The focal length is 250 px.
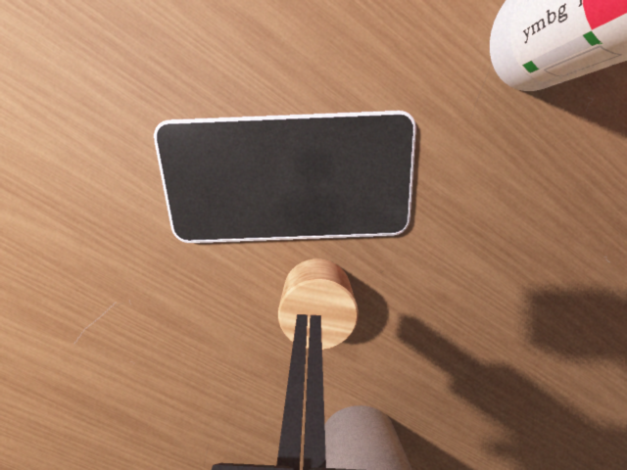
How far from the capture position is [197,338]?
0.611 ft

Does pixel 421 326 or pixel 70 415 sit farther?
pixel 70 415

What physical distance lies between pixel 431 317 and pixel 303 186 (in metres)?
0.134

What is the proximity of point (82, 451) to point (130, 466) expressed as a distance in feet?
0.139

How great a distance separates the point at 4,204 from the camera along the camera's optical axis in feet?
0.524

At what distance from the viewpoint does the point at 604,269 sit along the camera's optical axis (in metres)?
0.172

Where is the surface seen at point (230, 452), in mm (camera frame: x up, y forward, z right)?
(-191, 217, -73)

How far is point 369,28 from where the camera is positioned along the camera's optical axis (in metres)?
0.135

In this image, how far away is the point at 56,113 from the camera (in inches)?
5.74

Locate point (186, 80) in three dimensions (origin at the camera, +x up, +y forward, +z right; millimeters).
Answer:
(88, 141, -72)

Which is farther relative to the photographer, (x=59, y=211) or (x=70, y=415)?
(x=70, y=415)

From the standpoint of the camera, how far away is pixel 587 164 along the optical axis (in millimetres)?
154

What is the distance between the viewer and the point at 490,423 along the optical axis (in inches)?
8.21

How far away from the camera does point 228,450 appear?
21.6 centimetres

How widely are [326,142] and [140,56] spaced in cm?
11.4

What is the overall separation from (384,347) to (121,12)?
264 mm

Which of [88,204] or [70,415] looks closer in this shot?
[88,204]

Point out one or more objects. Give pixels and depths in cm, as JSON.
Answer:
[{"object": "phone", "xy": [288, 175], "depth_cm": 14.7}, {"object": "cylinder", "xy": [319, 297], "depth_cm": 13.9}]
